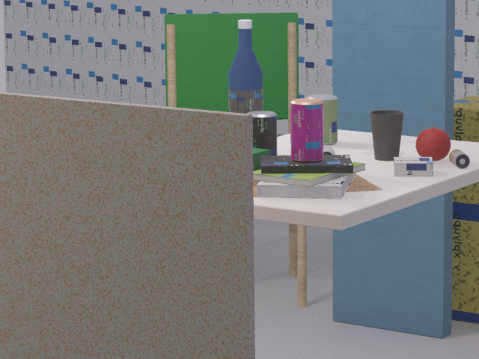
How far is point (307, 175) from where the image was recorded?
11.409ft

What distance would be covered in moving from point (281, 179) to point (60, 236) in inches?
18.74

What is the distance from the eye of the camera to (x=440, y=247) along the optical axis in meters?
4.911

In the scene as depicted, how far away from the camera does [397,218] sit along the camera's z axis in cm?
497.5

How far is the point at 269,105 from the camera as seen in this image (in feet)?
18.350

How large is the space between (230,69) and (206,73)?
1670 mm

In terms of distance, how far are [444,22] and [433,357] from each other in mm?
906

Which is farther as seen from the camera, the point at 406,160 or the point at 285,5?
the point at 285,5

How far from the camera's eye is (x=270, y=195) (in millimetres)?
3462

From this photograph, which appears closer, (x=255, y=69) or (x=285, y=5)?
(x=255, y=69)

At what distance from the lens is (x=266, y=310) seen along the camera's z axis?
5.282 meters

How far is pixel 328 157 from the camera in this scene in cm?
358.6

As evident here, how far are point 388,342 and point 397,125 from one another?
1231mm

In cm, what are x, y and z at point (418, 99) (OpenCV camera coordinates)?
(49.4, -22.2, 487.5)

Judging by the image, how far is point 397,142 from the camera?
3.850 metres

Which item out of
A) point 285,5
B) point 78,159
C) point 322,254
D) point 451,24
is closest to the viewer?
point 78,159

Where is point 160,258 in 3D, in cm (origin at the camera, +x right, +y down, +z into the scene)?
(-14.0, 14.0, 312.9)

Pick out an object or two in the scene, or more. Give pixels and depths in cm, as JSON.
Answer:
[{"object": "cup", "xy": [386, 133], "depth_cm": 383.6}, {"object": "book", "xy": [299, 167], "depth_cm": 349.5}]
